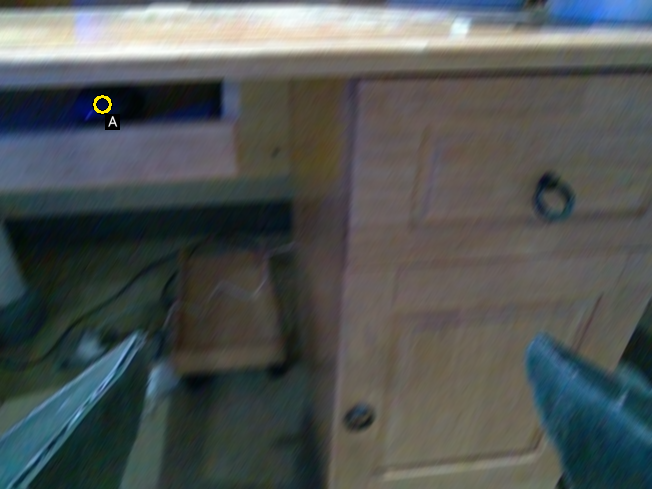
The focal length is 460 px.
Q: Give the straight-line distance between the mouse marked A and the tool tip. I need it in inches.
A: 13.9 in
